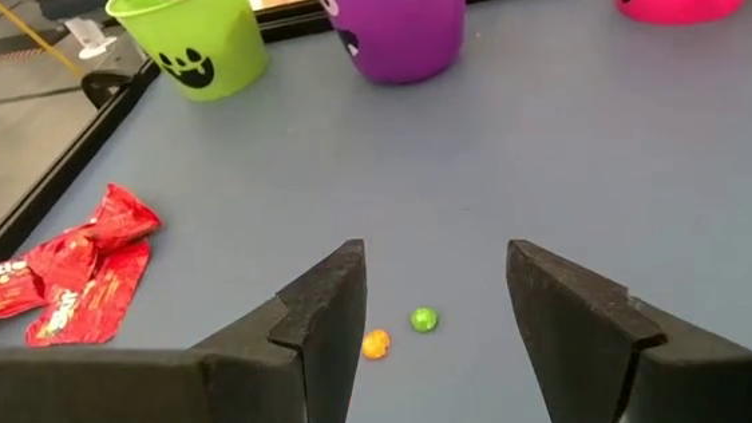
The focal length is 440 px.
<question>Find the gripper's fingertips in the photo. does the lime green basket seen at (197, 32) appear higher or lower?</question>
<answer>Higher</answer>
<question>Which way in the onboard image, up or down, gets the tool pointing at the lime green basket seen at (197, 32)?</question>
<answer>Up</answer>
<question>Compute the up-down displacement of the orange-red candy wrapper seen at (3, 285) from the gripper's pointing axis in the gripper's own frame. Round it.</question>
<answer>Down 0.13 meters</answer>
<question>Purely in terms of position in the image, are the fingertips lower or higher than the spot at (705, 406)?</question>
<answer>Higher</answer>
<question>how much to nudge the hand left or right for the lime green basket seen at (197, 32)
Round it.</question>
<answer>Left 0.22 meters</answer>
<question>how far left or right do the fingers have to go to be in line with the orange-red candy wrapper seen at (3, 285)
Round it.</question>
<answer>Left 0.32 meters</answer>
